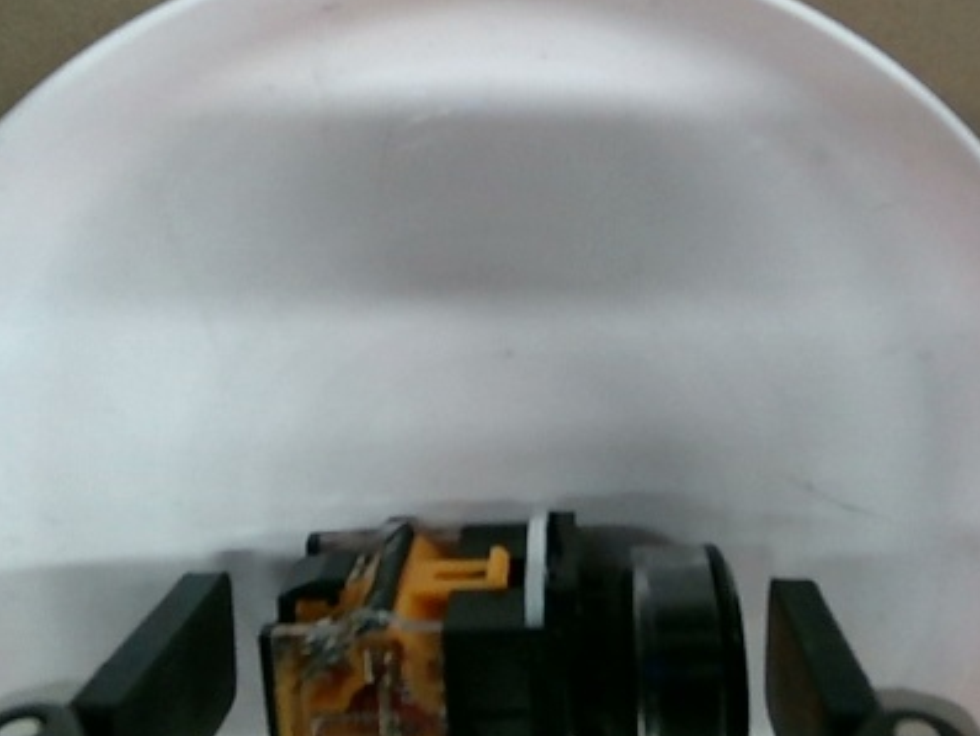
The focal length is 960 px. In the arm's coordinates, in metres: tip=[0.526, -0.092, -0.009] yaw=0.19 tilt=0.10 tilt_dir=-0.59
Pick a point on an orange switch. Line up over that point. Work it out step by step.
Orange switch: at (481, 663)
Going straight down, the gripper lands at: (509, 607)
Error right in the image: about -0.004 m
Error up in the image: about 0.010 m (measured parallel to the ground, though from here the point appears below the landing spot)
Image right, in the arm's axes = (cos(yaw), sin(yaw)) = (cos(0.19), sin(0.19)) = (0.982, 0.189)
Image up, in the arm's axes = (-sin(yaw), cos(yaw)) = (-0.189, 0.982)
Move = error right * image right + error up * image up = -0.004 * (0.982, 0.189) + 0.010 * (-0.189, 0.982) = (-0.006, 0.009) m
Goal = tip + move = (0.526, -0.092) + (-0.006, 0.009) = (0.520, -0.083) m
Length of the move = sqrt((-0.006)^2 + 0.009^2) = 0.011 m
Lined up already (within 0.02 m)? 0.011 < 0.02, so yes
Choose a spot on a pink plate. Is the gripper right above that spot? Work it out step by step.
Pink plate: at (466, 281)
Going straight down, the gripper lands at: (509, 607)
Error right in the image: about -0.005 m
Error up in the image: about 0.058 m
Image right, in the arm's axes = (cos(yaw), sin(yaw)) = (cos(0.19), sin(0.19)) = (0.982, 0.189)
Image up, in the arm's axes = (-sin(yaw), cos(yaw)) = (-0.189, 0.982)
Move = error right * image right + error up * image up = -0.005 * (0.982, 0.189) + 0.058 * (-0.189, 0.982) = (-0.016, 0.056) m
Goal = tip + move = (0.526, -0.092) + (-0.016, 0.056) = (0.510, -0.036) m
Length of the move = sqrt((-0.016)^2 + 0.056^2) = 0.058 m
Lined up (within 0.02 m)? 0.058 >= 0.02, so no
